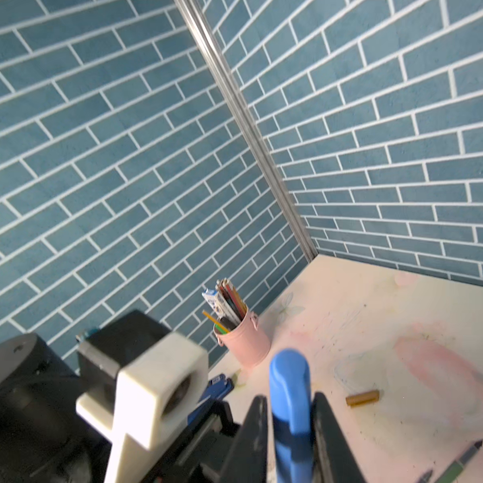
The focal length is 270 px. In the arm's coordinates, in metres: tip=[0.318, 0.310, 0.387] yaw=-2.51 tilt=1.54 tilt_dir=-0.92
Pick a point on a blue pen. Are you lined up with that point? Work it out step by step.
Blue pen: at (290, 373)
Going straight down, the gripper lands: below the image
Offset right in the image ~ 0.011 m
Offset up in the image ~ -0.004 m
Image right, in the arm's axes = (cos(yaw), sin(yaw)) = (cos(-2.51), sin(-2.51)) = (-0.807, -0.590)
Image up, in the arm's axes = (-sin(yaw), cos(yaw)) = (0.590, -0.807)
Move = offset right * image right + offset up * image up = 0.011 * (-0.807, -0.590) + (-0.004) * (0.590, -0.807) = (-0.011, -0.003) m
Target = tip + move = (0.318, 0.310) + (-0.011, -0.003) = (0.307, 0.307) m
Distance to move = sqrt((-0.011)**2 + (-0.003)**2) = 0.011 m
Lined up (within 0.02 m)? 0.011 < 0.02, so yes
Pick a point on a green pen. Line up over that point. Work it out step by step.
Green pen: at (467, 457)
Going straight down, the gripper lands: below the image
Offset right in the image ~ 0.087 m
Offset up in the image ~ 0.133 m
Image right, in the arm's axes = (cos(yaw), sin(yaw)) = (cos(-2.51), sin(-2.51)) = (-0.807, -0.590)
Image up, in the arm's axes = (-sin(yaw), cos(yaw)) = (0.590, -0.807)
Move = offset right * image right + offset up * image up = 0.087 * (-0.807, -0.590) + 0.133 * (0.590, -0.807) = (0.008, -0.159) m
Target = tip + move = (0.318, 0.310) + (0.008, -0.159) = (0.326, 0.151) m
Distance to move = sqrt(0.008**2 + (-0.159)**2) = 0.159 m
Lined up to begin with (within 0.02 m)? 0.159 >= 0.02, so no
